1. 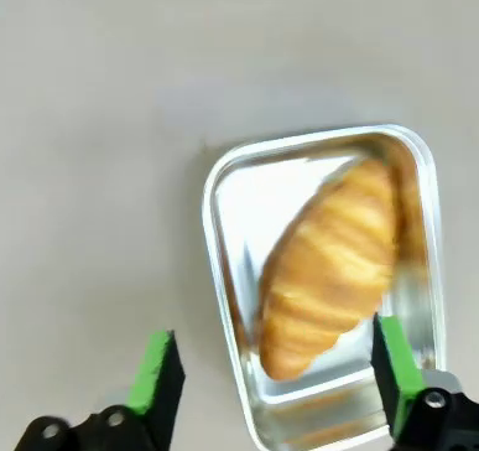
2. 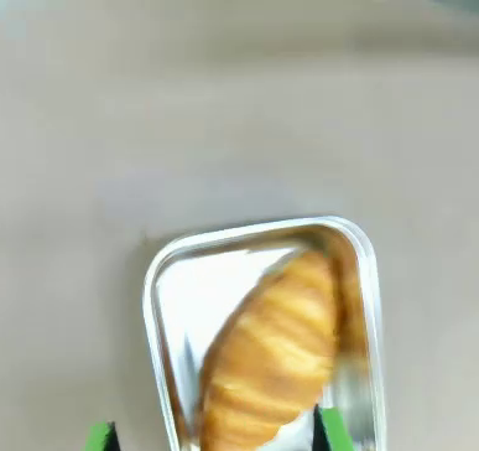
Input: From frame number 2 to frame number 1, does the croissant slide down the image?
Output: no
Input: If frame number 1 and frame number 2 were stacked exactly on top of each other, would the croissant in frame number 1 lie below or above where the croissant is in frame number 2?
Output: above
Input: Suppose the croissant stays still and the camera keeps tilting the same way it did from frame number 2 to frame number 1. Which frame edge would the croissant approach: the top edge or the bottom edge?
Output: the top edge
